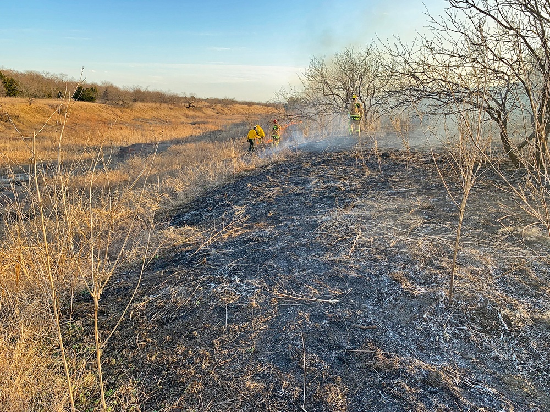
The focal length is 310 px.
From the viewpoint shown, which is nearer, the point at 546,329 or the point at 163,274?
the point at 546,329

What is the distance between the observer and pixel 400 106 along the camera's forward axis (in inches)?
289

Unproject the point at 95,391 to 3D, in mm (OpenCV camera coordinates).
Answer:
(-1349, 1398, 2348)

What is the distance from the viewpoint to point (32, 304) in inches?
119

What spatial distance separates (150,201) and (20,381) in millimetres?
5673

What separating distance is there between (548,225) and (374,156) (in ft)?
22.2

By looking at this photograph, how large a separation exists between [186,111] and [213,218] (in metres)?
43.7

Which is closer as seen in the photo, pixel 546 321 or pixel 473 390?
pixel 473 390

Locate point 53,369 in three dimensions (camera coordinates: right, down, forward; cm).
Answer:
(-182, 134, 257)

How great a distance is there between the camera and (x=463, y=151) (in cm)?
285

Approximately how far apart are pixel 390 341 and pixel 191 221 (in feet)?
14.6

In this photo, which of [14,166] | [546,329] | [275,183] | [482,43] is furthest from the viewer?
[14,166]

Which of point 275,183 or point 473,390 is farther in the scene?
point 275,183

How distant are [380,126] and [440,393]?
44.7ft

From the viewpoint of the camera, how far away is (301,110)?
1716 cm

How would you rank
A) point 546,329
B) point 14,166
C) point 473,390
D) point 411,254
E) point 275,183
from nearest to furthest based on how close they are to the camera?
point 473,390 → point 546,329 → point 411,254 → point 275,183 → point 14,166

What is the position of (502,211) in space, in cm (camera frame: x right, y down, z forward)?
(317, 8, 434)

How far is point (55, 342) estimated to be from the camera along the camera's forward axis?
275 cm

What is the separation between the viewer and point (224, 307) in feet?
10.4

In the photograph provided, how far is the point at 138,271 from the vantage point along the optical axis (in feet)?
13.6

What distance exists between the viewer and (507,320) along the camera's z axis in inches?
100

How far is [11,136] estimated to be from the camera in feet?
65.2

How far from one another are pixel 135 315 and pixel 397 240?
124 inches
